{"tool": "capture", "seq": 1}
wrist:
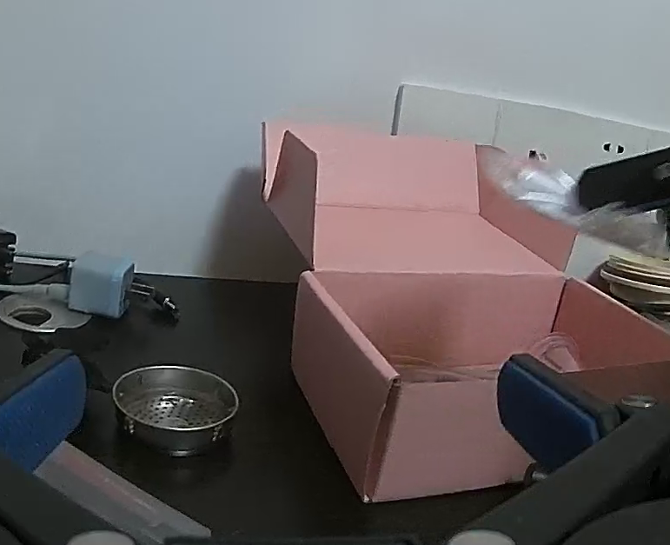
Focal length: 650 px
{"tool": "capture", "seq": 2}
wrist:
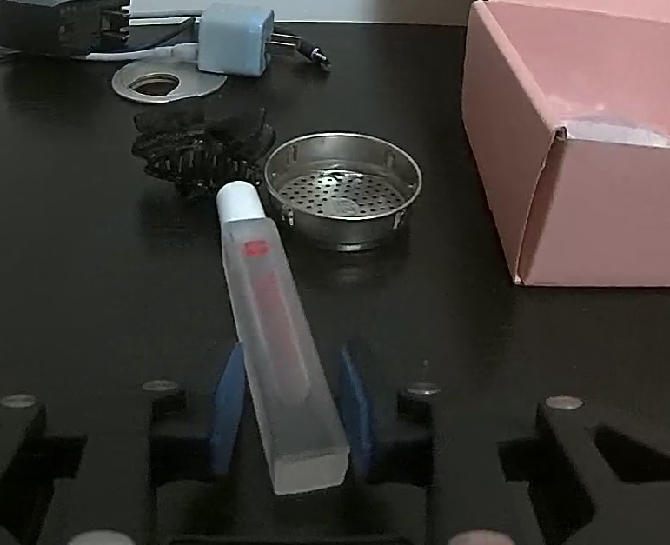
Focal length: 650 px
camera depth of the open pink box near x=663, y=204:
18.8 cm
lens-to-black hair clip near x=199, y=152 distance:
22.6 cm
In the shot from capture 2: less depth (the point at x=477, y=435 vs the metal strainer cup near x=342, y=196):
the point at x=477, y=435
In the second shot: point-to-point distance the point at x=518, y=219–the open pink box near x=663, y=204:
4.9 cm
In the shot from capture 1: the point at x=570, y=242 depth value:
39.5 cm
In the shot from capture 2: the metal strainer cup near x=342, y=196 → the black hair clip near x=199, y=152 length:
5.6 cm
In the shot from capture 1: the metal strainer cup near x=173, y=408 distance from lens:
28.6 cm
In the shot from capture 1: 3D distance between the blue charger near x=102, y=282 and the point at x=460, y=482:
22.7 cm
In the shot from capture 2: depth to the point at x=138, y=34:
36.6 cm
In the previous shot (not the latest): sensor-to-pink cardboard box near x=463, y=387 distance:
24.2 cm
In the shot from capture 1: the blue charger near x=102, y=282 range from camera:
36.0 cm
